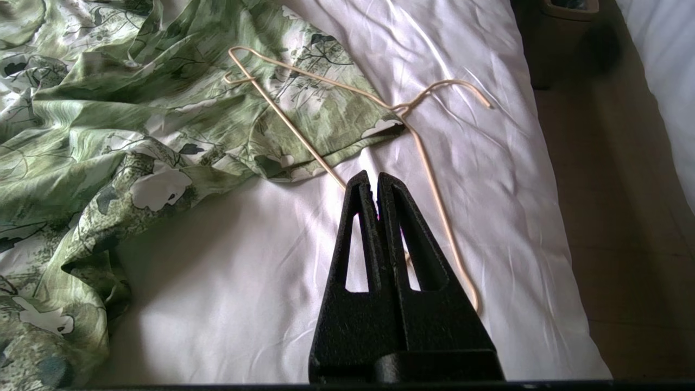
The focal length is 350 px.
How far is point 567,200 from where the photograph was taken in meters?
1.048

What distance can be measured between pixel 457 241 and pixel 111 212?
28.3 centimetres

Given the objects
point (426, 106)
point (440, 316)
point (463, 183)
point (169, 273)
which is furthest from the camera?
point (426, 106)

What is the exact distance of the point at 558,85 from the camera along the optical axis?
1.307 meters

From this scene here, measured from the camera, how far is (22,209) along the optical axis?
285 mm

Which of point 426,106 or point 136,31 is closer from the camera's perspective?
point 426,106

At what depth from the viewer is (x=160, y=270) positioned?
11.73 inches

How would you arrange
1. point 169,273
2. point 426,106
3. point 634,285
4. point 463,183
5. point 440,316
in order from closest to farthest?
point 440,316, point 169,273, point 463,183, point 426,106, point 634,285

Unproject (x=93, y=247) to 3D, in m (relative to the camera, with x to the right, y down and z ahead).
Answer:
(-0.188, 0.038, 0.254)

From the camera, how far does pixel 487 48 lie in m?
0.466

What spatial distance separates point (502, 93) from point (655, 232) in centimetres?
91.7

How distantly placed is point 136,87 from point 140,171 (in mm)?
180

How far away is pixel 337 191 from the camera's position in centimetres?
34.3

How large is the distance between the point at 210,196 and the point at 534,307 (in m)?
0.303

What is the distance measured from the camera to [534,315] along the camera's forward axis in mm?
274

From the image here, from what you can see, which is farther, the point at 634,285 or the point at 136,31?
the point at 634,285

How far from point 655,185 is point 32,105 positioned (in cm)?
148.2

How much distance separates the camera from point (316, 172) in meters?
0.353

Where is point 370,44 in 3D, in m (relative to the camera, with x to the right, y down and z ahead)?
(0.029, -0.204, 0.470)

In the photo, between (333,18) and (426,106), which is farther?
(333,18)

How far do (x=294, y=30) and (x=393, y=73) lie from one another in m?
0.141

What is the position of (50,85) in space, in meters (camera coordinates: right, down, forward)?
(-0.333, -0.123, 0.386)

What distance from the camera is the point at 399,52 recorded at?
461 millimetres
